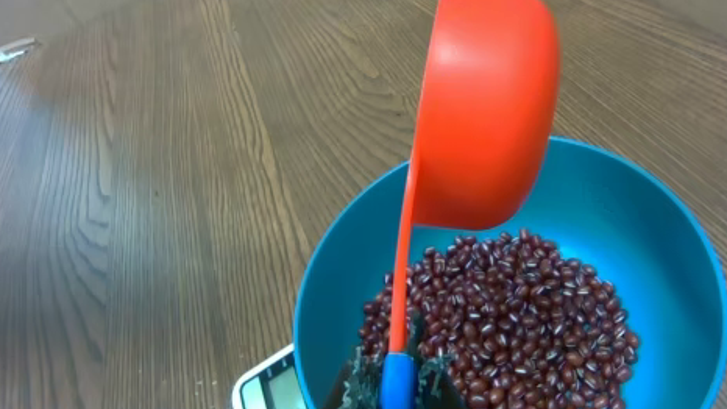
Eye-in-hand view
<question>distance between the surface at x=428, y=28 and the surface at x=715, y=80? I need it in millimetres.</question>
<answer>273 mm</answer>
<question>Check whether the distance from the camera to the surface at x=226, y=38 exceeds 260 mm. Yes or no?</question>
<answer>yes</answer>
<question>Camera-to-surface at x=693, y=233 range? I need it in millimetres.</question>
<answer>184 mm</answer>
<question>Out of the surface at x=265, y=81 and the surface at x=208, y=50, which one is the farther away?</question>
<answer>the surface at x=208, y=50</answer>
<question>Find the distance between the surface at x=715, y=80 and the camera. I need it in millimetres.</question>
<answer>361 mm</answer>
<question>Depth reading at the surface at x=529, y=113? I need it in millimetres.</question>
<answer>108 mm</answer>
